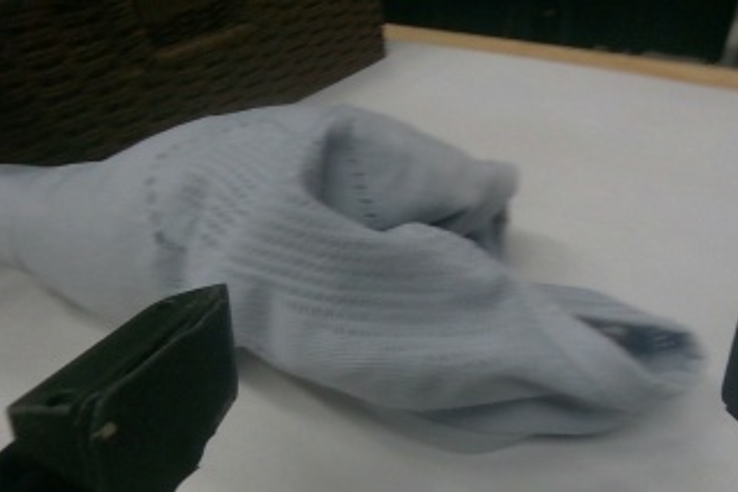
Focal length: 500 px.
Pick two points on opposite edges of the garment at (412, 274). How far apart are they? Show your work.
Actual size ~ 23.6 cm
Edges: (87, 164), (698, 372)
Size in pixels = sqrt((698 - 87)**2 + (372 - 164)**2) = 645 px
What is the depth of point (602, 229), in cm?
26.8
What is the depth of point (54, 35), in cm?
28.6
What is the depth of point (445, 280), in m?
0.149
